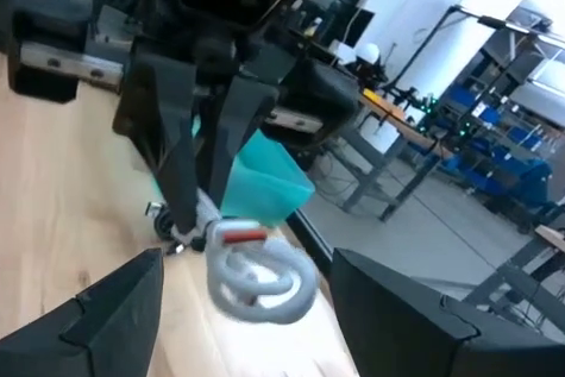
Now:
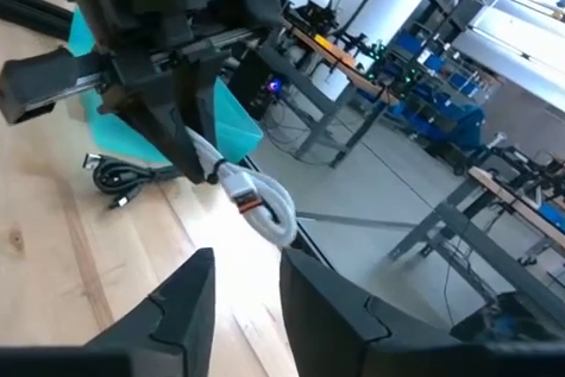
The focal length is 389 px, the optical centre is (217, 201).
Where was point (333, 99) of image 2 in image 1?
[383, 151]
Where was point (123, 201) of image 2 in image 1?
[179, 248]
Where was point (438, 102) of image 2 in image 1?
[496, 156]
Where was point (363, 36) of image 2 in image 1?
[413, 89]
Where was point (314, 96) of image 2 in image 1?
[363, 149]
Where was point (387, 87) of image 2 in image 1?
[440, 140]
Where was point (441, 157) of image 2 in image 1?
[503, 214]
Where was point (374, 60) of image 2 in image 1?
[425, 113]
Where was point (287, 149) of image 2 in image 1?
[334, 200]
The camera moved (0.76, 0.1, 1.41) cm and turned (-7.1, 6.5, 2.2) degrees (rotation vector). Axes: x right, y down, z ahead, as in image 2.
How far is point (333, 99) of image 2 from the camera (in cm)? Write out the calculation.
Match in image 1: (383, 151)
Lens distortion: small
With the camera's turn undone = (383, 151) rotated by (7.1, -6.5, -2.2) degrees = (333, 99)
Parallax in x = 333 - 333 = 0 px, too small to triangulate
Depth by eye ~ 329.3 cm
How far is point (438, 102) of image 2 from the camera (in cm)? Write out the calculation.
Match in image 1: (496, 156)
Lens distortion: small
With the camera's turn undone = (496, 156) rotated by (7.1, -6.5, -2.2) degrees = (437, 102)
Parallax in x = 437 - 438 = -1 px, too small to triangulate
Depth by eye ~ 469.8 cm
